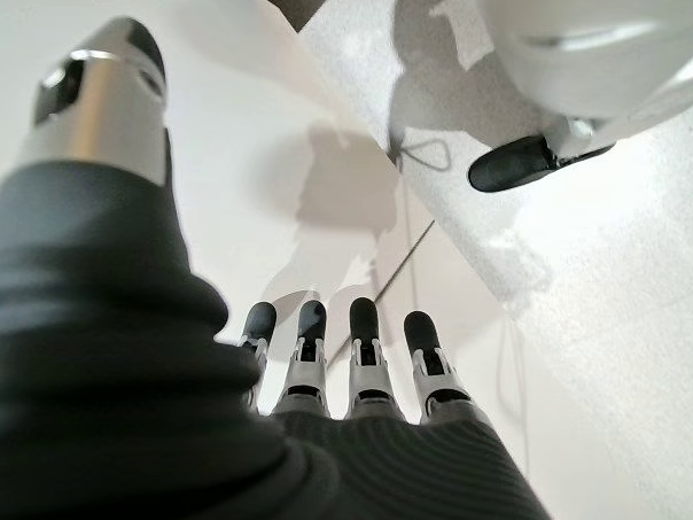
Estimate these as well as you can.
### Is pixel [583, 409] nearer to the camera than pixel [264, 237], or the other way round? Return JSON.
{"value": "pixel [264, 237]"}

### Checking: how far is pixel [664, 232] from my camera right now? (in centimeters) A rough figure will do. Return JSON.
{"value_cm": 52}

### does pixel [596, 462] exceed 70 cm in distance from the camera
Return JSON.
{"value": false}

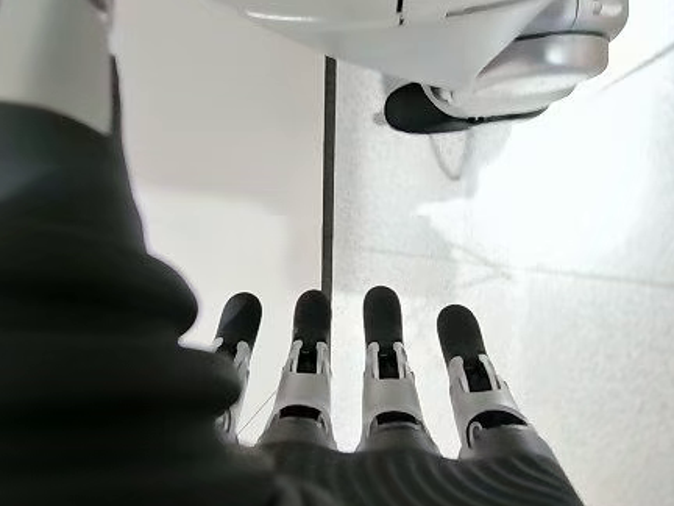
### Is pixel [167, 125] nearer to the camera than pixel [300, 192], or the other way round? Return JSON.
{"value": "pixel [167, 125]"}

### Checking: how far is pixel [671, 222] from my camera right now? (in centimeters) A rough figure will do. Return JSON.
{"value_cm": 54}

### does pixel [640, 210] exceed 20 cm in distance from the camera
Return JSON.
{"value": true}

